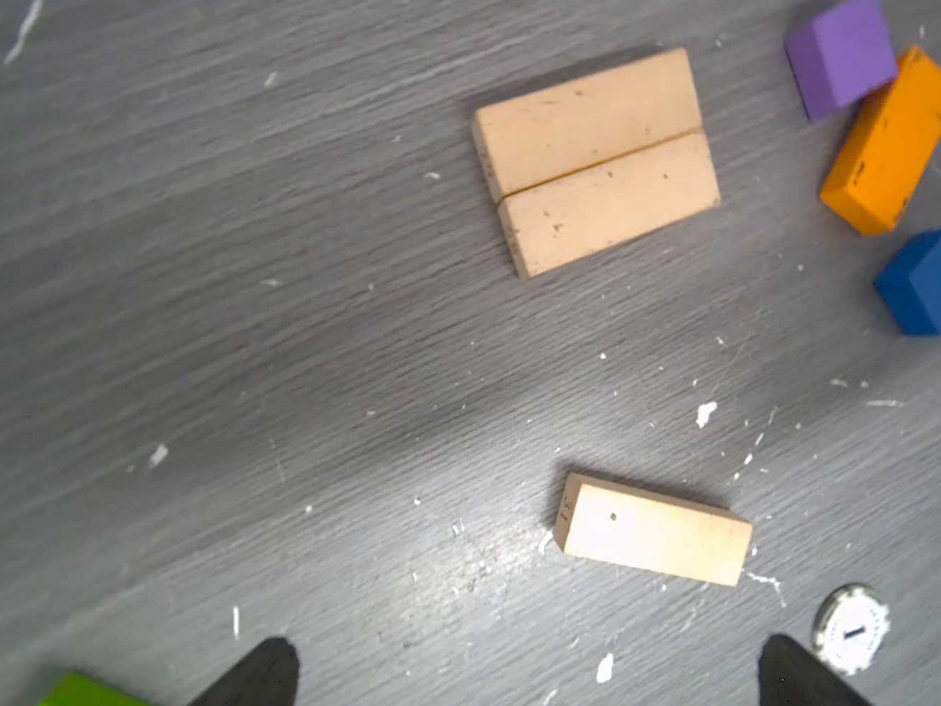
<question>In image coordinates where x increases rightward, what sign, negative or positive, does the horizontal displacement from the purple cube at (840, 51) to the plain tan block at (616, 524) have?
[A] negative
[B] positive</question>
<answer>A</answer>
<question>To touch the orange brick at (902, 119) and then the plain tan block at (616, 524), should the gripper travel to the right or left?
[A] right
[B] left</question>
<answer>B</answer>
<question>Suppose the right side of the image were blacked out. Would the orange brick at (902, 119) be hidden?
[A] no
[B] yes</question>
<answer>B</answer>
<question>Treating the image as a 2D array with row 0 at the bottom, is the purple cube at (840, 51) in a higher-numbered row than the plain tan block at (616, 524)?
[A] yes
[B] no</question>
<answer>A</answer>
<question>After flipping this image so top swaps with bottom, is the purple cube at (840, 51) on the right or left?
[A] left
[B] right</question>
<answer>B</answer>
